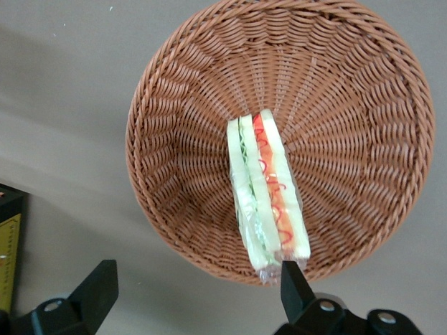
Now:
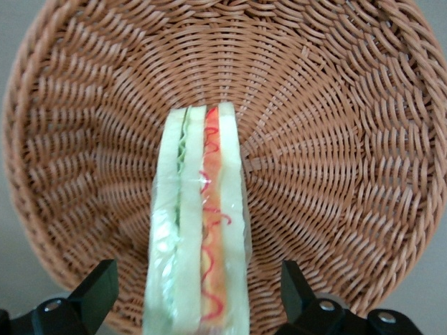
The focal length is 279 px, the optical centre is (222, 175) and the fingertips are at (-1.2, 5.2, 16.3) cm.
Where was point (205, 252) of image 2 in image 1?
[274, 208]
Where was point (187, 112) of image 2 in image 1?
[239, 121]
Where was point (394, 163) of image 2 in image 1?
[393, 128]
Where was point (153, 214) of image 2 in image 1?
[237, 191]
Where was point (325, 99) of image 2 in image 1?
[334, 91]
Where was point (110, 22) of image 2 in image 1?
[179, 73]
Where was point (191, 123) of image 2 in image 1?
[244, 128]
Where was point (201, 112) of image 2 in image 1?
[249, 120]
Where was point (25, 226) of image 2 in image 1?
[148, 216]
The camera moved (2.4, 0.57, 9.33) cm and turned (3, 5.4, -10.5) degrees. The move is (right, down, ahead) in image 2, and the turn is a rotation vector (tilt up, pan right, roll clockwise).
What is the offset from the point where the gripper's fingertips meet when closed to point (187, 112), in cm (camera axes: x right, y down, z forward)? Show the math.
In image 1: (239, 121)
Lens distortion: small
With the camera's turn undone = (239, 121) rotated by (-3, -5.4, 10.5) degrees = (221, 138)
Shift in x = 221 - 187 = 34 px
Pixels from centre = 221 - 222 = -1 px
Depth = (focal length × move right - pixels from centre × move ahead) / shift = (279 × 2.4 - (-1) × 9.33) / 34 = (669.6 - (-9.33)) / 34 = 678.93 / 34 = 20.0 cm
Right of the camera = (x - centre x) × depth / focal length = (187 - 222) × 20.0 / 279 = -2.5 cm
Down from the camera = (y - centre y) × depth / focal length = (112 - 175) × 20.0 / 279 = -4.5 cm
From the fingertips = (right, down, depth) - fingertips = (-2.5, -4.5, 20.0) - (-1.2, 5.2, 16.3) = (-1.3, -9.7, 3.7) cm
Between the fingers? no
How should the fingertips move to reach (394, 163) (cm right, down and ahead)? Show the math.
In image 1: (393, 128)
Lens distortion: small
With the camera's turn undone = (393, 128) rotated by (-3, -5.4, 10.5) degrees = (362, 173)
Shift in x = 362 - 394 = -32 px
Pixels from centre = 362 - 222 = 140 px
Depth = (focal length × move right - pixels from centre × move ahead) / shift = (279 × 2.4 - 140 × 9.33) / (-32) = (669.6 - 1306.2) / (-32) = -636.6 / (-32) = 19.9 cm
Right of the camera ≈ 12.4 cm
Down from the camera ≈ -0.9 cm
From the fingertips = (right, down, depth) - fingertips = (12.4, -0.9, 19.9) - (-1.2, 5.2, 16.3) = (13.6, -6.1, 3.6) cm
Between the fingers? no
